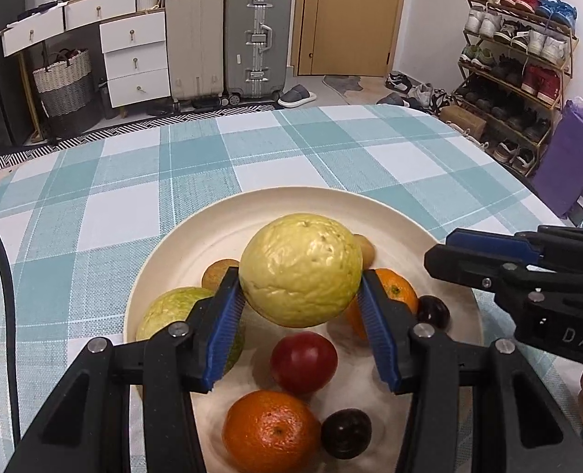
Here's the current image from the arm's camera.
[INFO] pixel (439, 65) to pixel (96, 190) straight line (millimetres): 2661
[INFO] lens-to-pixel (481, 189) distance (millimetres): 317
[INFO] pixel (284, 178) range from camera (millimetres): 302
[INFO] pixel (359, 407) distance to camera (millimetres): 147
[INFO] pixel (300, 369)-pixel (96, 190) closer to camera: pixel (300, 369)
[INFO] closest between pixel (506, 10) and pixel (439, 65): pixel (506, 10)
